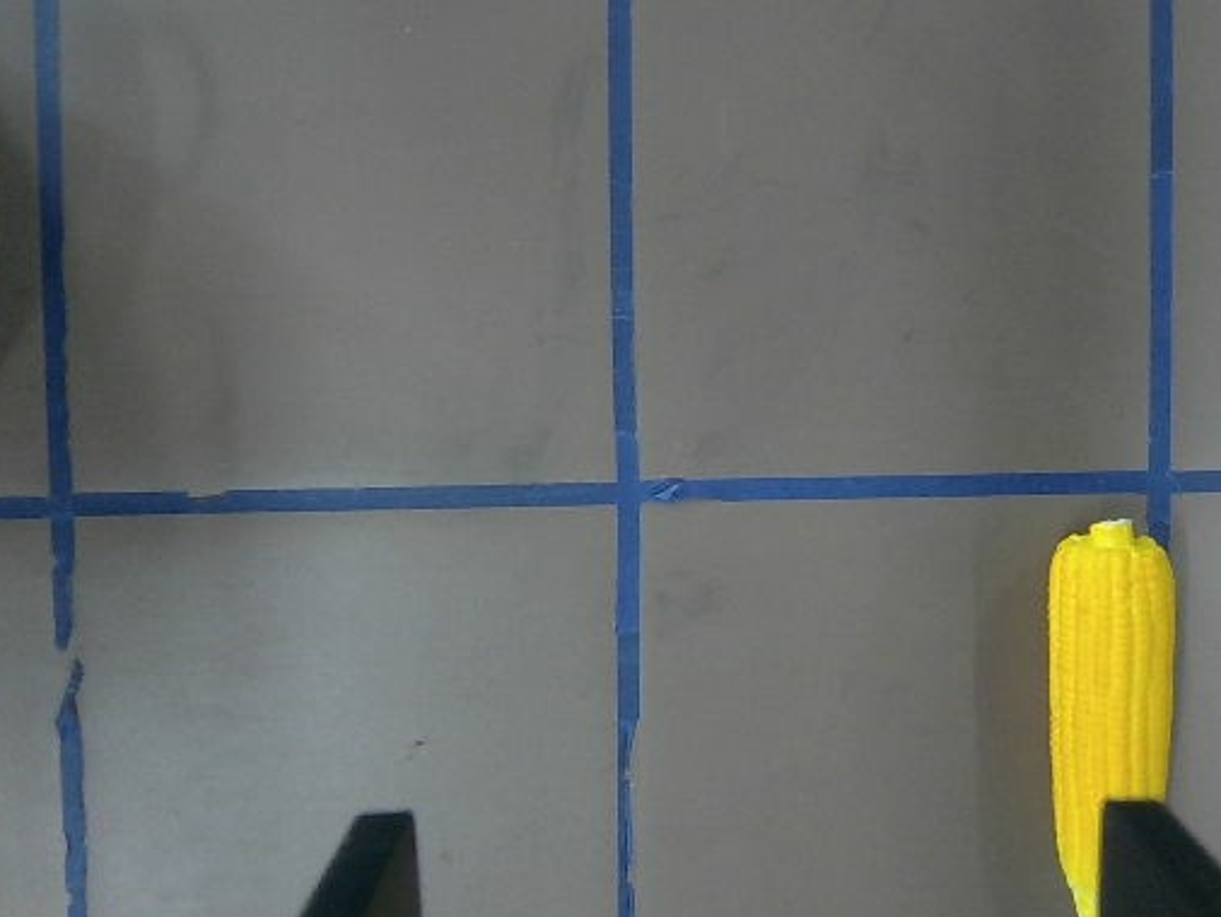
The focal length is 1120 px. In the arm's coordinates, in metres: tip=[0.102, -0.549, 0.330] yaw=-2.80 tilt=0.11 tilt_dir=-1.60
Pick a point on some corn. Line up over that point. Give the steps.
Corn: pixel (1111, 575)
Where the gripper would land: (673, 561)
Offset right in the picture ≈ 0.177 m
Offset up in the picture ≈ -0.004 m
Picture right, in the arm's axes = (cos(yaw), sin(yaw)) = (cos(-2.80), sin(-2.80)) = (-0.942, -0.335)
Picture up, in the arm's axes = (-sin(yaw), cos(yaw)) = (0.335, -0.942)
Move = offset right × picture right + offset up × picture up = 0.177 × (-0.942, -0.335) + (-0.004) × (0.335, -0.942) = (-0.168, -0.056) m
New position = tip + move = (0.102, -0.549) + (-0.168, -0.056) = (-0.066, -0.605) m
Length of the move = √((-0.168)² + (-0.056)²) = 0.177 m
Lined up before the move (within 0.02 m)? 0.177 ≥ 0.02, so no
